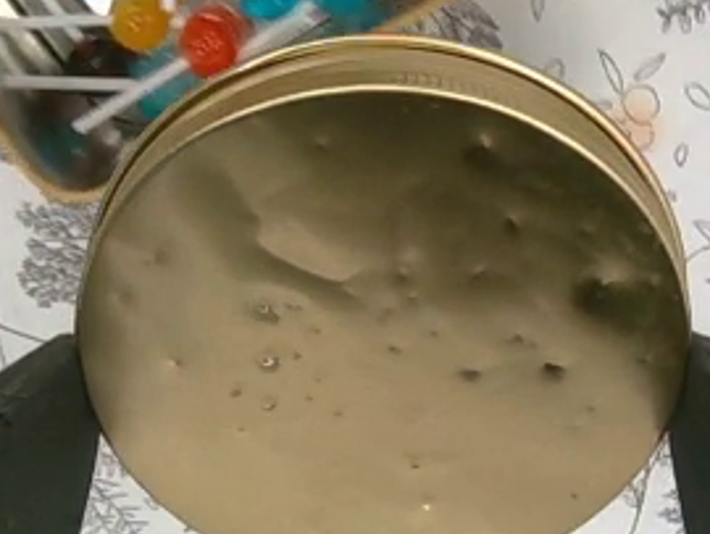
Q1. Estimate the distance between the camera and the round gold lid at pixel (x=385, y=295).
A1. 13.0cm.

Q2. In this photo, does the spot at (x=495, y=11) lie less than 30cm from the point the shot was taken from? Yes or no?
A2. Yes.

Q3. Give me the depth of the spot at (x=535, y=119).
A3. 11.8cm.

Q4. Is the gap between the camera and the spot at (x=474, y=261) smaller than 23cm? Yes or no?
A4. Yes.

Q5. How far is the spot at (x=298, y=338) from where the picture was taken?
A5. 13.5cm.

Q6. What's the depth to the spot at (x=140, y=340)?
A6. 13.6cm.

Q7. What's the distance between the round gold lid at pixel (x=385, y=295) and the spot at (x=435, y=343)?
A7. 1.0cm.

